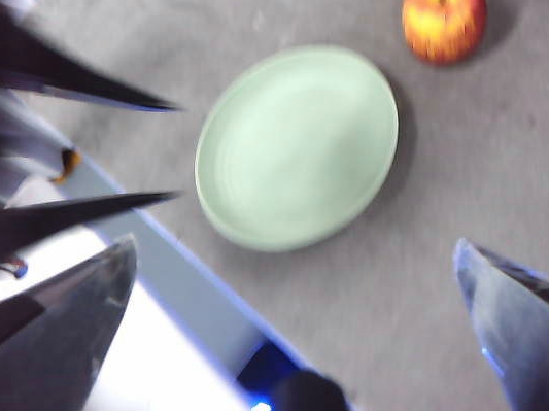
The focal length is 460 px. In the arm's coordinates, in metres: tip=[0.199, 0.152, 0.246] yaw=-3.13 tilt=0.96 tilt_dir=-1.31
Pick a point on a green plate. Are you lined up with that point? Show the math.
Green plate: pixel (297, 145)
Where the gripper would land if lowered vertically: (410, 368)
Error right in the picture ≈ -0.084 m
Error up in the picture ≈ 0.200 m
Picture right, in the arm's axes = (cos(yaw), sin(yaw)) = (cos(-3.13), sin(-3.13)) = (-1.000, -0.012)
Picture up, in the arm's axes = (-sin(yaw), cos(yaw)) = (0.012, -1.000)
Move = error right × picture right + error up × picture up = -0.084 × (-1.000, -0.012) + 0.200 × (0.012, -1.000) = (0.086, -0.199) m
Target = tip + move = (0.199, 0.152) + (0.086, -0.199) = (0.285, -0.047) m
Length of the move = √(0.086² + (-0.199)²) = 0.217 m
Lined up (within 0.02 m)? 0.217 ≥ 0.02, so no
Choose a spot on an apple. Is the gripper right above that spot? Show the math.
Apple: pixel (443, 13)
Where the gripper would land if lowered vertically: (410, 368)
Error right in the picture ≈ 0.065 m
Error up in the picture ≈ 0.247 m
Picture right, in the arm's axes = (cos(yaw), sin(yaw)) = (cos(-3.13), sin(-3.13)) = (-1.000, -0.012)
Picture up, in the arm's axes = (-sin(yaw), cos(yaw)) = (0.012, -1.000)
Move = error right × picture right + error up × picture up = 0.065 × (-1.000, -0.012) + 0.247 × (0.012, -1.000) = (-0.062, -0.248) m
Target = tip + move = (0.199, 0.152) + (-0.062, -0.248) = (0.137, -0.096) m
Length of the move = √((-0.062)² + (-0.248)²) = 0.256 m
Lined up (within 0.02 m)? 0.256 ≥ 0.02, so no
